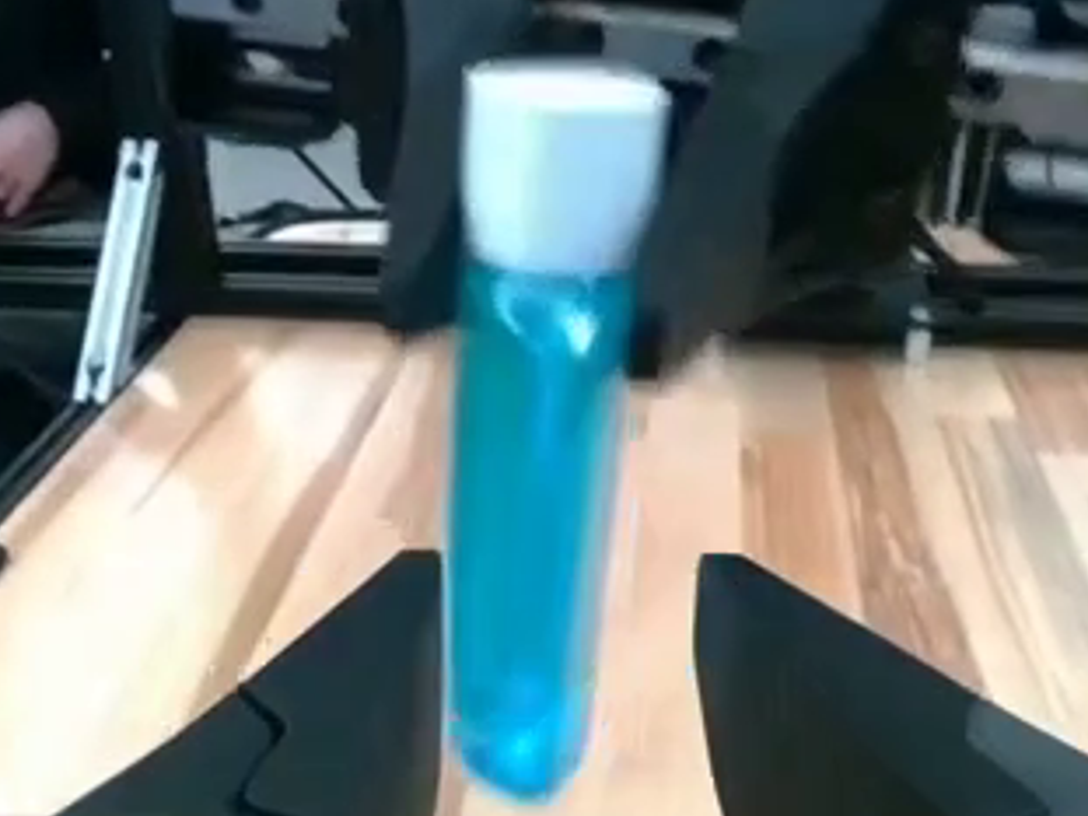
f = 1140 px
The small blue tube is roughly 2 centimetres across.
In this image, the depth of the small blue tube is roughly 13 centimetres.
